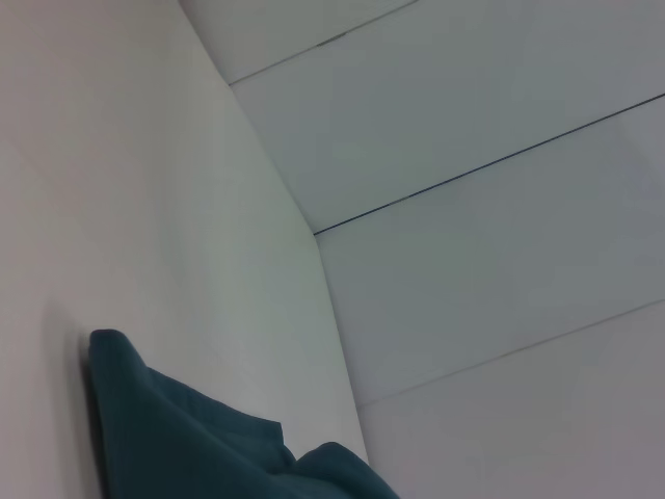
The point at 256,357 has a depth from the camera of 61.5 centimetres.
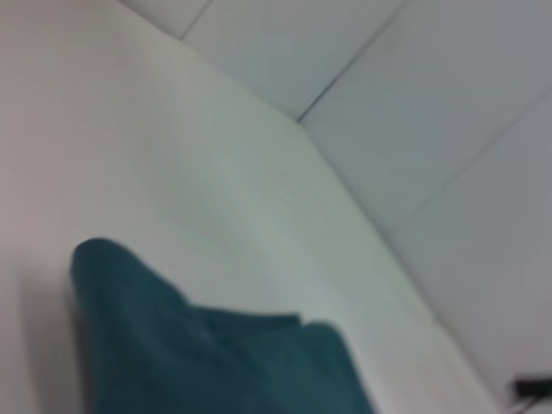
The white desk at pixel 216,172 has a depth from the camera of 64.6 centimetres.
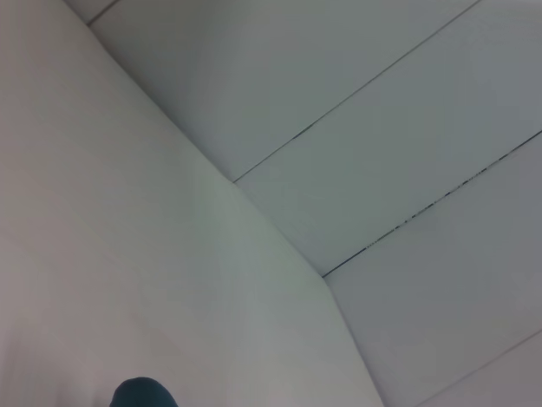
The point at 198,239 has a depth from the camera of 68.1 centimetres.
